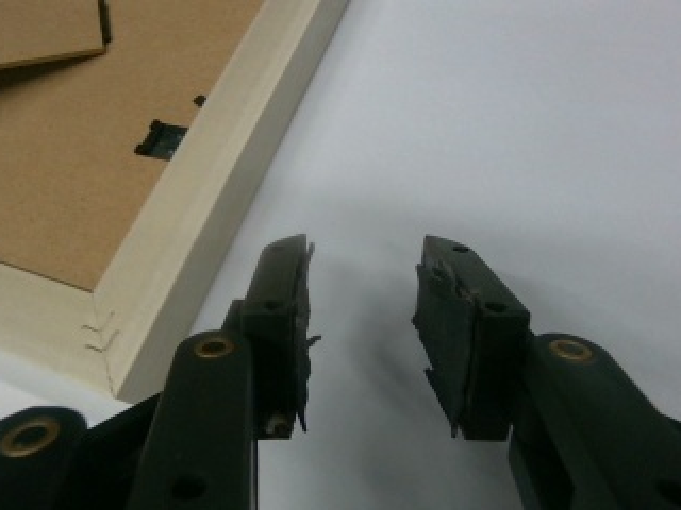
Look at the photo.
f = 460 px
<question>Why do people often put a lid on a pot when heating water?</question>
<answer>A lid traps heat and steam, so the water boils faster.</answer>
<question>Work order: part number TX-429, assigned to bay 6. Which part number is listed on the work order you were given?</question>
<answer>TX-429</answer>
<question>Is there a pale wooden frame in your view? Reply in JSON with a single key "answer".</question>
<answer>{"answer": "yes"}</answer>
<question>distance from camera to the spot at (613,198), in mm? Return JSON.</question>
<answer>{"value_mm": 137}</answer>
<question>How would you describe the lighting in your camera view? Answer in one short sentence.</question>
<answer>The lighting is soft and a little dim, with only faint shadows on the white surface.</answer>
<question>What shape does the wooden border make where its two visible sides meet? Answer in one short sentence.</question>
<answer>The two sides meet at an angled corner, forming an L shape.</answer>
